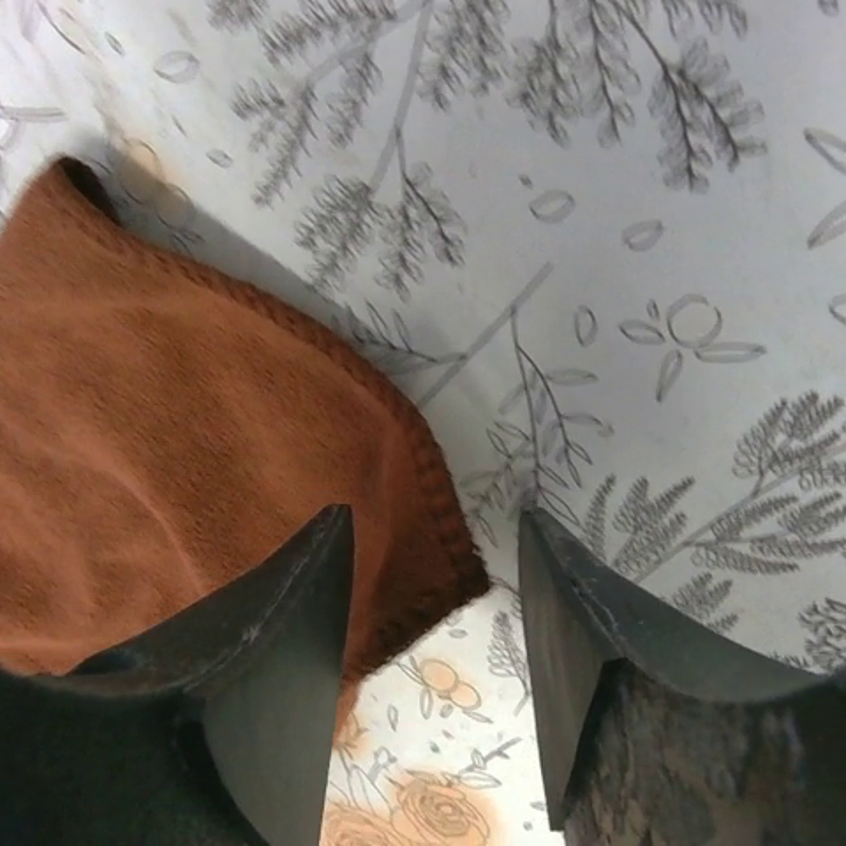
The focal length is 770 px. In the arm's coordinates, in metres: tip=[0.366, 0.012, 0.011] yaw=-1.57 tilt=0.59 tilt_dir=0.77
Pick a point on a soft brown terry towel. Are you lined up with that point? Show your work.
Soft brown terry towel: at (154, 415)
Going straight down, the gripper lands at: (442, 511)
Gap right in the image ≈ -0.071 m
Gap up in the image ≈ 0.008 m
Image right, in the arm's axes = (cos(yaw), sin(yaw)) = (cos(-1.57), sin(-1.57)) = (0.001, -1.000)
Image up, in the arm's axes = (-sin(yaw), cos(yaw)) = (1.000, 0.001)
Move = gap right · image right + gap up · image up = -0.071 · (0.001, -1.000) + 0.008 · (1.000, 0.001) = (0.008, 0.071) m
Goal = tip + move = (0.366, 0.012) + (0.008, 0.071) = (0.374, 0.083) m
Length of the move = √(0.008² + 0.071²) = 0.071 m
Lined up (within 0.02 m)? 0.071 ≥ 0.02, so no
